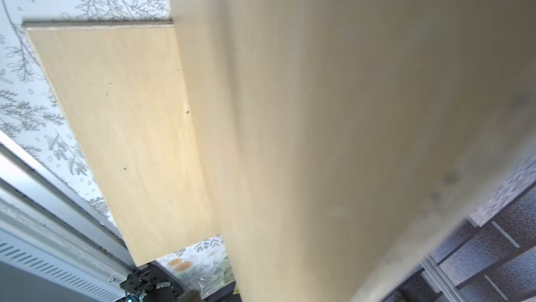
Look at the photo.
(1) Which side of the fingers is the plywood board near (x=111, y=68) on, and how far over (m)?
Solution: 0.193 meters left
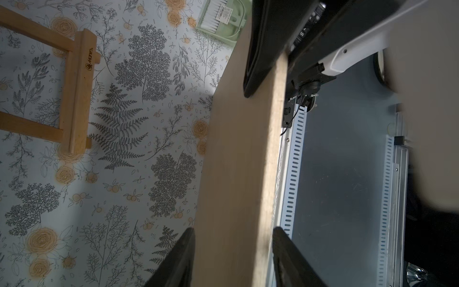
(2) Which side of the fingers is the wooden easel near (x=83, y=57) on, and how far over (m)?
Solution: 0.243 meters left
